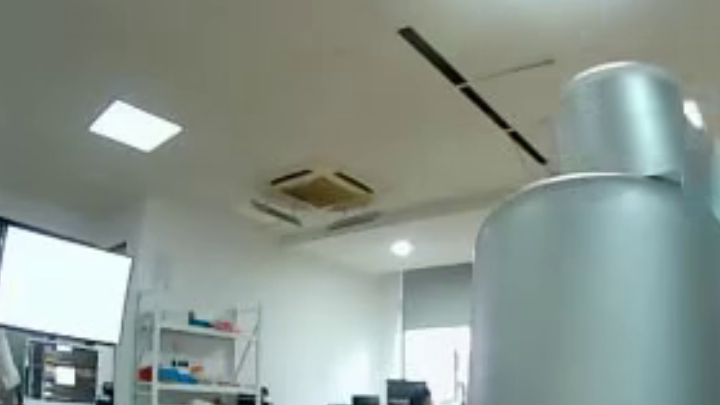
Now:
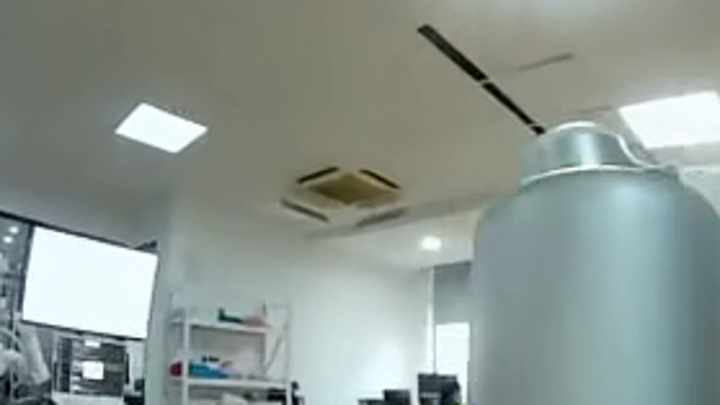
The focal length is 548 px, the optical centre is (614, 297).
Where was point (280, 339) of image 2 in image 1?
[249, 343]
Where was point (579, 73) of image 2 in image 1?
[559, 78]
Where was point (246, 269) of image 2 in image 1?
[217, 272]
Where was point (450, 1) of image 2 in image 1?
[433, 3]
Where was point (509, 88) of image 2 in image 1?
[487, 93]
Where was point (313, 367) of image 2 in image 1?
[282, 373]
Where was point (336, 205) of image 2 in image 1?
[307, 207]
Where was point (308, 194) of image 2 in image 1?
[279, 196]
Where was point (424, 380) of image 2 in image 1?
[393, 386]
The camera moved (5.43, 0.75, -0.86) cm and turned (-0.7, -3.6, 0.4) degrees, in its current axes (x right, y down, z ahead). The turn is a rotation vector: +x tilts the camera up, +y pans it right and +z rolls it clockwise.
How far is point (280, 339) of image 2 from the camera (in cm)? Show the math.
In image 1: (249, 343)
Lens distortion: too large to triangulate
Depth ≈ 448.2 cm
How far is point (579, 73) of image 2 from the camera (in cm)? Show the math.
In image 1: (559, 78)
Lens distortion: too large to triangulate
Depth ≈ 281.5 cm
